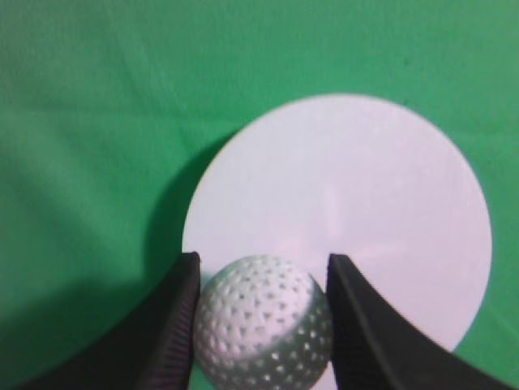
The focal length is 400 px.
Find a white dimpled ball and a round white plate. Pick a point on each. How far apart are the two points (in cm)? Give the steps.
White dimpled ball: at (264, 321), depth ≈ 9.5 cm
Round white plate: at (365, 195), depth ≈ 15.7 cm
Offset across the image ≈ 4.9 cm
Depth offset = 15.7 − 9.5 = 6.2 cm
Total distance = √(offset across the image² + depth offset²) = √(4.9² + 6.2²) = 7.9 cm
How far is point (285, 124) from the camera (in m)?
0.155
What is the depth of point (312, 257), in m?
0.160
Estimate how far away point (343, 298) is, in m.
0.094
